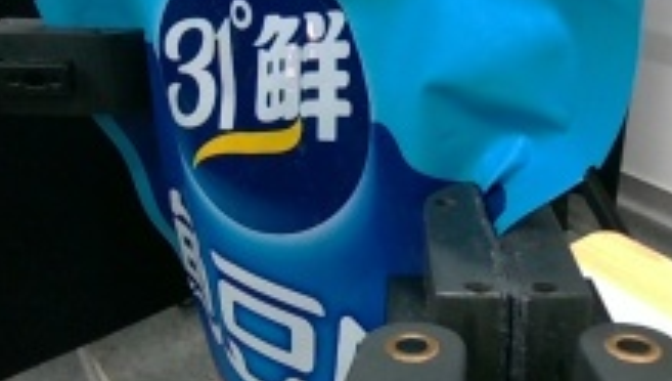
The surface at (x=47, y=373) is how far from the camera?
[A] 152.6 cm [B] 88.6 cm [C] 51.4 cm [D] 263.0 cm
A
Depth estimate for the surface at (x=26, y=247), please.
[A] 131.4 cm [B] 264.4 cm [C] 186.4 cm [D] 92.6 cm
A
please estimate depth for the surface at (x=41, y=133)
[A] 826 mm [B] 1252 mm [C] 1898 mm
B
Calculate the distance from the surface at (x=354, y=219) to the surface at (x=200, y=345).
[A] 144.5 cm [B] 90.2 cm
A
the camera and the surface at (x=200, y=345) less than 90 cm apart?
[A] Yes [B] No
B
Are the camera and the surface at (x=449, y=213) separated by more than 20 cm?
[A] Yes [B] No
B
